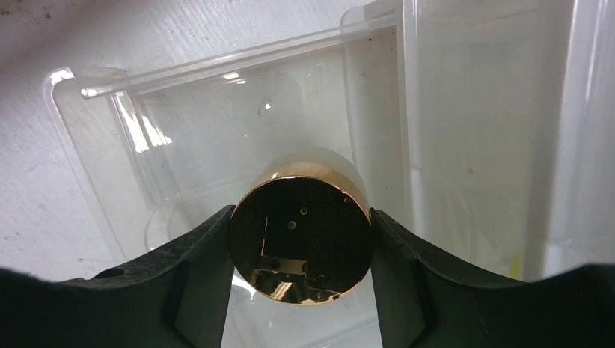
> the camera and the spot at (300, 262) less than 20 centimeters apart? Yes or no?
yes
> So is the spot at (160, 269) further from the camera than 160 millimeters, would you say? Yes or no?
no
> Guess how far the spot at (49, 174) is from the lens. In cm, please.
roughly 17.3 centimeters
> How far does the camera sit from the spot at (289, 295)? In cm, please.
roughly 12.8 centimeters
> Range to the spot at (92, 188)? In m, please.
roughly 0.180 meters
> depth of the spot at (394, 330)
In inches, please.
roughly 4.1 inches
